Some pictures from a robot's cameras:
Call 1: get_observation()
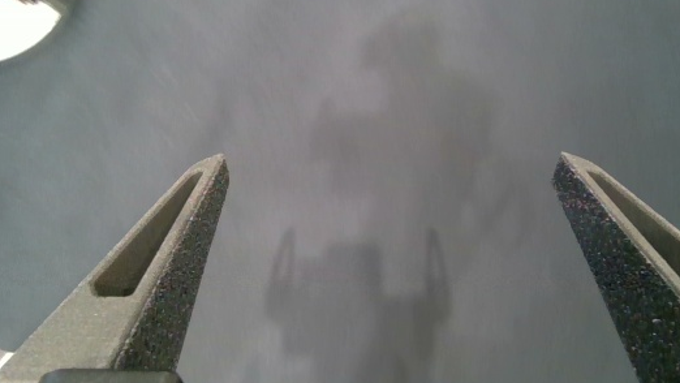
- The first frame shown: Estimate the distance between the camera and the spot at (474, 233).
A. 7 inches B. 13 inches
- B.
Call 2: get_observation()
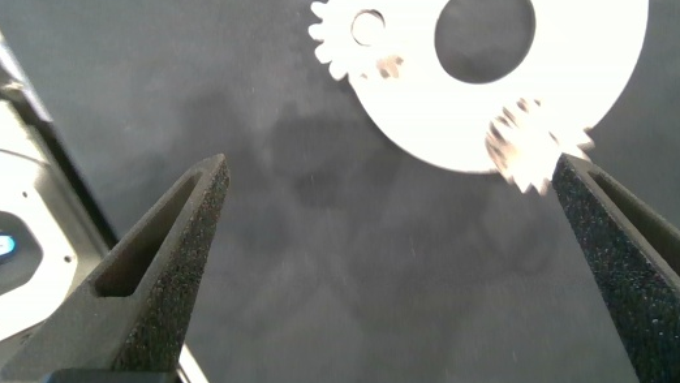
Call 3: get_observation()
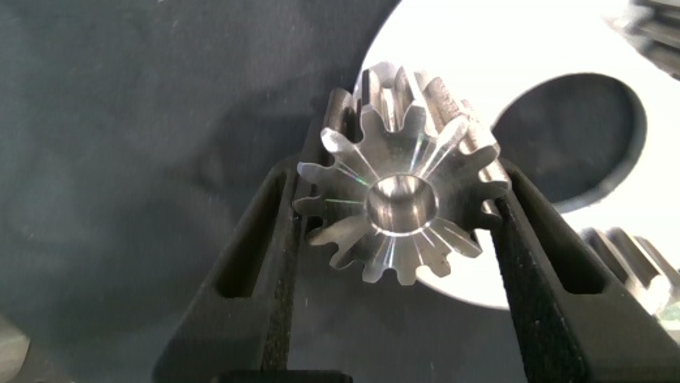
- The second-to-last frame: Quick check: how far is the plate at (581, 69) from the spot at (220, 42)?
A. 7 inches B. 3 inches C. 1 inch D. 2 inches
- A.
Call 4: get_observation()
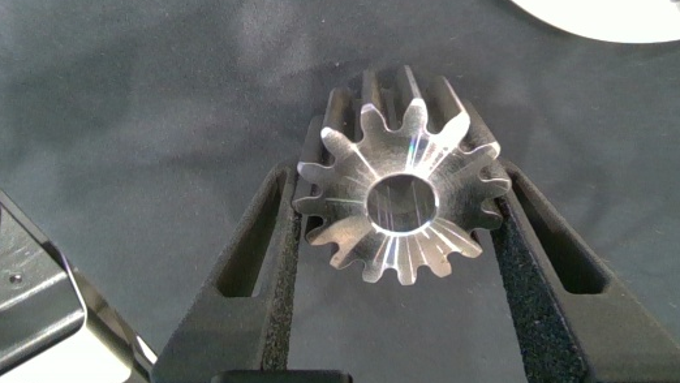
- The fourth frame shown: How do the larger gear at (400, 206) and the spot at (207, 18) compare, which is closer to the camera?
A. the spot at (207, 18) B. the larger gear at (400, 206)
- B.
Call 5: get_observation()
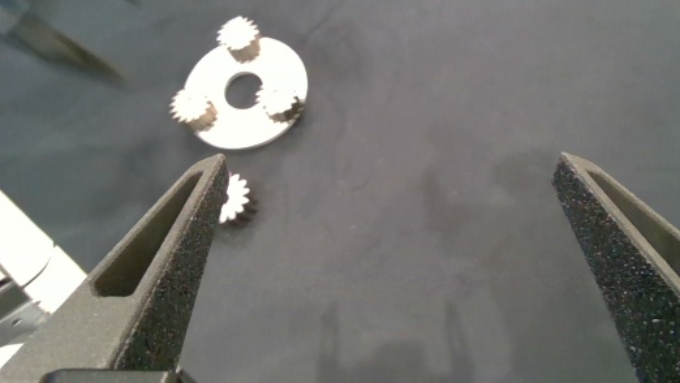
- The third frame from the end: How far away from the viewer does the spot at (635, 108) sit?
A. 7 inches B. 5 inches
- B.
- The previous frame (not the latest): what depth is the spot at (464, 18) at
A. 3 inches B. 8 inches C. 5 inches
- C.
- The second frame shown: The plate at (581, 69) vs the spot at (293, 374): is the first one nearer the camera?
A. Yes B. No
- A.
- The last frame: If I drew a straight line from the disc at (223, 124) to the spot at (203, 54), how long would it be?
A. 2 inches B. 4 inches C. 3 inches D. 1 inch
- B.
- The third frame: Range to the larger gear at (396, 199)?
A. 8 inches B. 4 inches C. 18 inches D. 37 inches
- B.
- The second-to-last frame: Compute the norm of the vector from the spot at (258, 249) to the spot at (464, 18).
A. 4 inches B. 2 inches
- A.
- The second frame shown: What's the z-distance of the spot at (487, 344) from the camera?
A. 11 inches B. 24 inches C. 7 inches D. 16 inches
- A.
